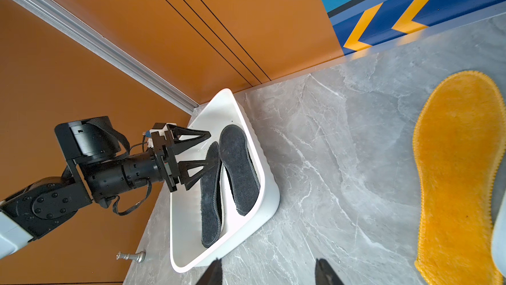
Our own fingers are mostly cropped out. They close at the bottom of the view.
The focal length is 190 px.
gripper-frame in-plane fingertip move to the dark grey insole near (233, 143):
4 in left, 3 in down.
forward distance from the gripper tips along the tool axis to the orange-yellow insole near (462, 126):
6 in.
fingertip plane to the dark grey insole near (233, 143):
15 in.
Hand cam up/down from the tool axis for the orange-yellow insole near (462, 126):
Up.
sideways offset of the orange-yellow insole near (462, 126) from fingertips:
9 in right.
